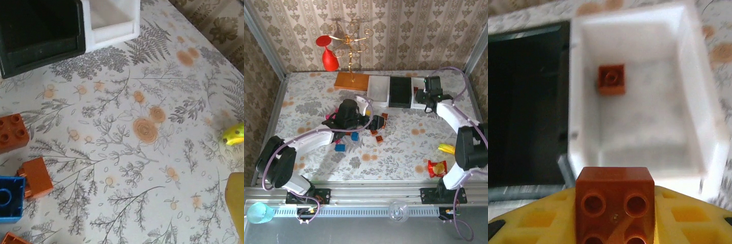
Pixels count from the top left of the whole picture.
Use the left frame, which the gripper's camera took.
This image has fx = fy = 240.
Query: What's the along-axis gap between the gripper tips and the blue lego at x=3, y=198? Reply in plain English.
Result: In the gripper's forward direction, the gap from the tips to the blue lego at x=3, y=198 measures 2.6 in.
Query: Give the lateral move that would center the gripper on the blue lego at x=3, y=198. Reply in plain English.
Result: The horizontal offset in the image from the tool tip to the blue lego at x=3, y=198 is 3.2 in to the left.
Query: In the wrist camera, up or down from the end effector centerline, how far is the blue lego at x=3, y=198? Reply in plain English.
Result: In the gripper frame, the vertical correction needed to align with the blue lego at x=3, y=198 is 3.2 in down.
